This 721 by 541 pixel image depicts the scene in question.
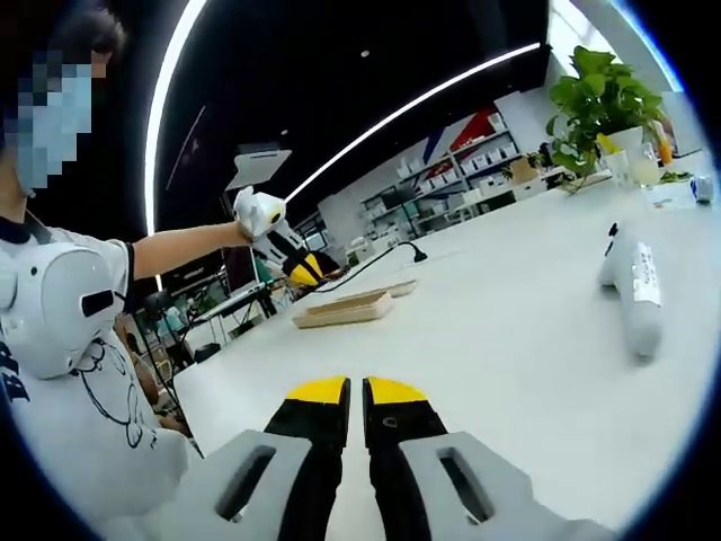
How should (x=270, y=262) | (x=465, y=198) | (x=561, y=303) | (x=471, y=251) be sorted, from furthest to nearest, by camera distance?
(x=465, y=198) → (x=471, y=251) → (x=270, y=262) → (x=561, y=303)

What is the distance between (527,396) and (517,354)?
0.041m

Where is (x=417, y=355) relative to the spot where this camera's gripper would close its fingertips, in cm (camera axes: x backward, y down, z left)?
(-6.7, 2.0, -4.1)

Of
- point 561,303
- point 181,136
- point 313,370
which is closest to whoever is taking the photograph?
point 561,303

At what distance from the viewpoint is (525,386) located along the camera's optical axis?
0.323ft

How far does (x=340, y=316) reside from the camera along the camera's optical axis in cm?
37.8

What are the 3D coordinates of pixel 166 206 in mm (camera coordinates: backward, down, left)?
(-2773, -1007, 3059)

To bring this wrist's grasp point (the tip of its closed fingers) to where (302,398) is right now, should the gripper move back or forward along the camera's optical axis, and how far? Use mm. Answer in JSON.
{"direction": "back", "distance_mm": 45}

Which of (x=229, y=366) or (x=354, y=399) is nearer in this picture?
(x=354, y=399)

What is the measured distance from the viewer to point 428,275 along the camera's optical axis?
0.437 m

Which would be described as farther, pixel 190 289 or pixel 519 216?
pixel 190 289

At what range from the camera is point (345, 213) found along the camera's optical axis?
601.2 cm

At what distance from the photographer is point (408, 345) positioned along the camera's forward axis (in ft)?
0.722

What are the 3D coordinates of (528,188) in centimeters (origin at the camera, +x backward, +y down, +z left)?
(-203.8, -90.7, -190.5)

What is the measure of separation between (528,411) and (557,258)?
22.1 centimetres

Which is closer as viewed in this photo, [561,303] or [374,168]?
[561,303]

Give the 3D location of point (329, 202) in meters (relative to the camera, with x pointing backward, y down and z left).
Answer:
(-6.161, -1.812, 0.767)

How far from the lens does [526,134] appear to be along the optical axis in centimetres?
314.9

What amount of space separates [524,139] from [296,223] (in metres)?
5.892

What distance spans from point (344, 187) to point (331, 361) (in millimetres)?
6083

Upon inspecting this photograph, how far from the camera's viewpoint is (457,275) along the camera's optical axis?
355 mm

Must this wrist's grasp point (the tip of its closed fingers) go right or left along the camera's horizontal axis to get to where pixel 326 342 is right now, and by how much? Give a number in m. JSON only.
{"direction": "left", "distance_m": 0.058}

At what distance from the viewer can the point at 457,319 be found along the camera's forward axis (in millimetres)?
222

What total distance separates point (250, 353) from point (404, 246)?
875mm

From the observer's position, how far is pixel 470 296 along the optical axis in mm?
255

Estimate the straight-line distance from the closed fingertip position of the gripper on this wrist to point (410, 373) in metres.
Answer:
0.061

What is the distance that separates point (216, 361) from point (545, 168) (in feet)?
11.091
